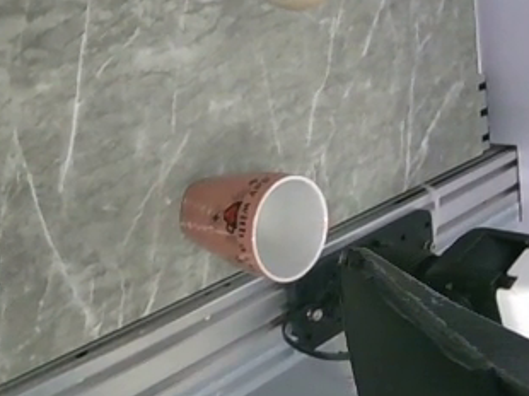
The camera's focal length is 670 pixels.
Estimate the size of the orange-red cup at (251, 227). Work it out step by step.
Actual size ≈ 10.1 cm
Endpoints: (181, 227), (328, 227)
Size in the image = 328 - 181 = 147 px
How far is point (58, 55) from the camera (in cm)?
40.8
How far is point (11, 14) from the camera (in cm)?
38.7
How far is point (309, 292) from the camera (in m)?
0.56
